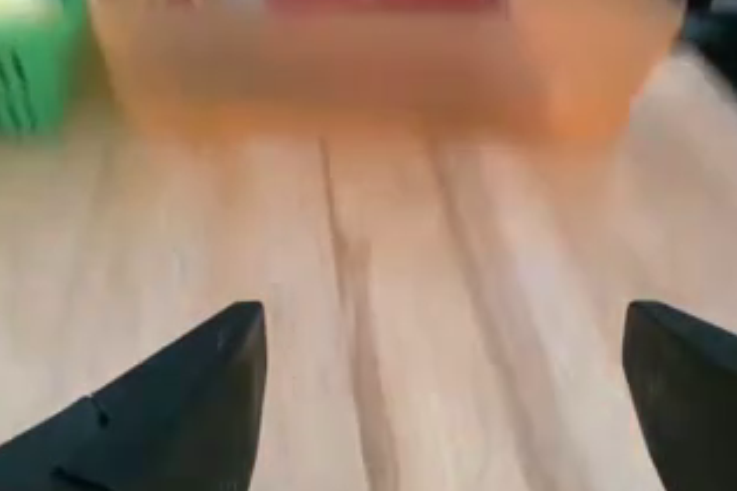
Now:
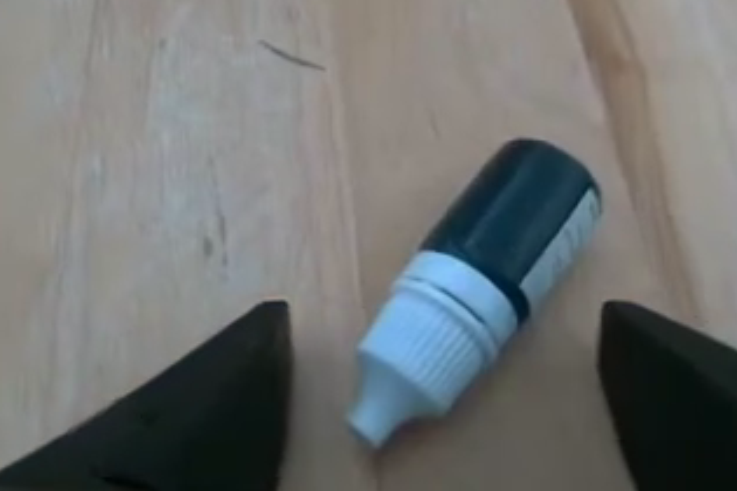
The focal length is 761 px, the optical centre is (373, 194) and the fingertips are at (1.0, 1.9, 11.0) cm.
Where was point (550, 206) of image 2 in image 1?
out of view
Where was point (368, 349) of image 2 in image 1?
out of view
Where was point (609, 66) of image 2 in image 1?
[377, 468]
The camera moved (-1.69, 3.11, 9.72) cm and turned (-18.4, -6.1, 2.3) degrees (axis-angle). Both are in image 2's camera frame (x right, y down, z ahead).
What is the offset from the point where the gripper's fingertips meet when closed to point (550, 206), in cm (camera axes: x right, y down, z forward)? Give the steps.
Same point in image 1: out of view, so can't triangulate
Depth ≈ 11.2 cm
Right of the camera = (x − centre x) × depth ÷ focal length = (550 − 373) × 11.2 ÷ 761 = 2.6 cm
Down from the camera = (y − centre y) × depth ÷ focal length = (206 − 194) × 11.2 ÷ 761 = 0.2 cm
From the fingertips = (right, down, depth) − fingertips = (2.6, 0.2, 11.2) − (1.0, 1.9, 11.0) = (1.6, -1.7, 0.2) cm
Would the fingertips close on that exact spot? maybe
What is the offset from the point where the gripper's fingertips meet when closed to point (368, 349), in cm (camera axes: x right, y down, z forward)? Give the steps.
Same point in image 1: out of view, so can't triangulate
Depth ≈ 10.2 cm
Right of the camera = (x − centre x) × depth ÷ focal length = (368 − 373) × 10.2 ÷ 761 = -0.1 cm
Down from the camera = (y − centre y) × depth ÷ focal length = (349 − 194) × 10.2 ÷ 761 = 2.1 cm
From the fingertips = (right, down, depth) − fingertips = (-0.1, 2.1, 10.2) − (1.0, 1.9, 11.0) = (-1.1, 0.2, -0.8) cm
Would the fingertips close on that exact spot? yes
